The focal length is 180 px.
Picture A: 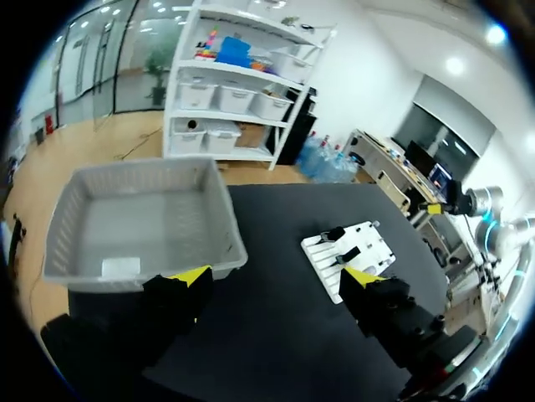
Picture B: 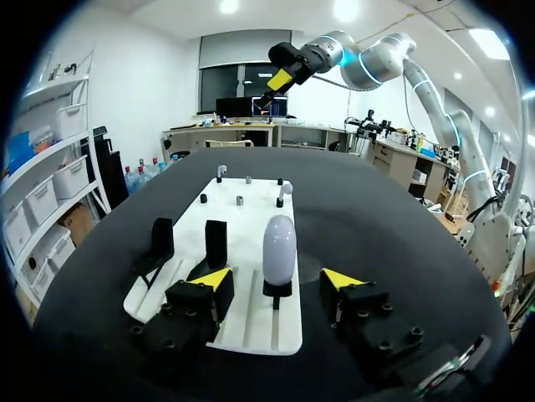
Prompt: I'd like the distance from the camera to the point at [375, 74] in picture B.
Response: Roughly 0.9 ft.

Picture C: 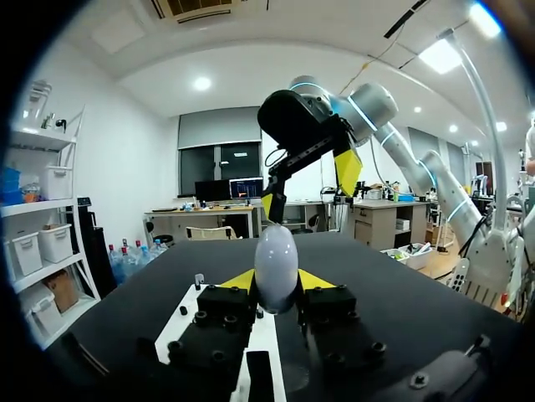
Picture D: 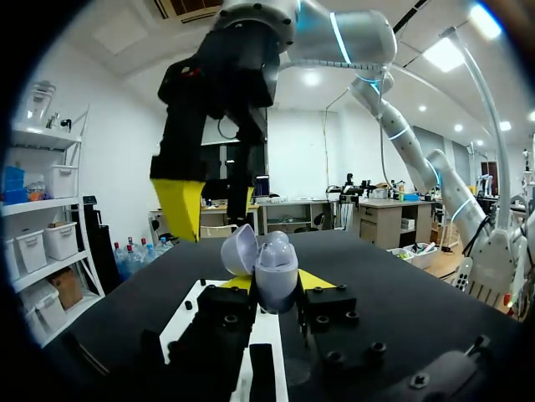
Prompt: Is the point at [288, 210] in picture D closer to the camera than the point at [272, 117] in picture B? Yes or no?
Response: No.

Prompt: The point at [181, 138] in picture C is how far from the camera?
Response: Roughly 9.5 ft.

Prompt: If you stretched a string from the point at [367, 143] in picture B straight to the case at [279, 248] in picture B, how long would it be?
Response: Roughly 8.2 ft.

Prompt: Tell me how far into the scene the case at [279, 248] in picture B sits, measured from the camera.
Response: Roughly 0.4 ft.

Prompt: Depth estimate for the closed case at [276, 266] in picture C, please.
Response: Roughly 0.3 ft.

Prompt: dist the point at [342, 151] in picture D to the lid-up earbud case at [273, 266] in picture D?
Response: Roughly 10.9 ft.

